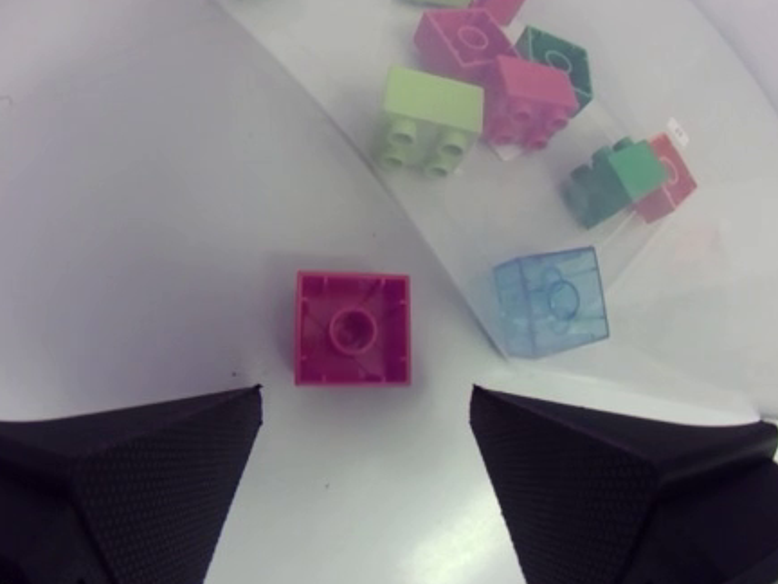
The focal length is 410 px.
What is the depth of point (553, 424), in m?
0.068
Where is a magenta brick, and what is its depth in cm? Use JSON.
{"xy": [353, 305], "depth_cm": 11.6}
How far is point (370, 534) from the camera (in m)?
0.121
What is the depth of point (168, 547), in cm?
5.9
